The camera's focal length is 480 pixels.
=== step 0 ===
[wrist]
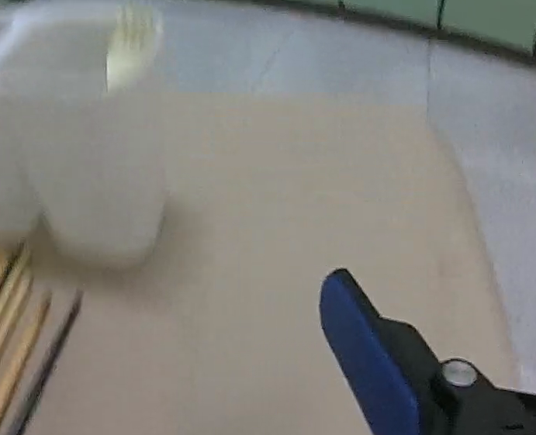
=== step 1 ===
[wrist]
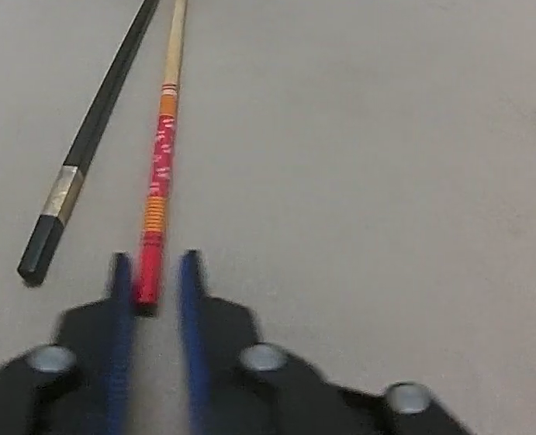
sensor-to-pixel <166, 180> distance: 14.8 centimetres.
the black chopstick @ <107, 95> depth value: 17.0 centimetres.
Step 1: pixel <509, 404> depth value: 11.1 centimetres.
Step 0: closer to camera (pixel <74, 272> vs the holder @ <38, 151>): The holder @ <38, 151>.
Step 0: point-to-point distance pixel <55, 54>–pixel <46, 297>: 13.2 centimetres.
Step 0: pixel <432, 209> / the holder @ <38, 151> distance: 24.0 centimetres.
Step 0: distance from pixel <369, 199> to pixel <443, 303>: 8.6 centimetres.
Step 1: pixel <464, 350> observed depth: 12.0 centimetres.
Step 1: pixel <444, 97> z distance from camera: 17.9 centimetres.
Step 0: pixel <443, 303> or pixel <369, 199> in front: Pixel <443, 303>.
